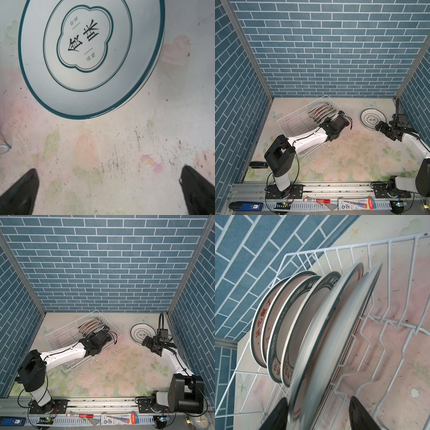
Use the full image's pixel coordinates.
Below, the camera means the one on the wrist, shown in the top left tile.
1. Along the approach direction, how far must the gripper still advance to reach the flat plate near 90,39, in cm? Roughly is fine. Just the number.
14
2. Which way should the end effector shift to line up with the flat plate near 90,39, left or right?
left
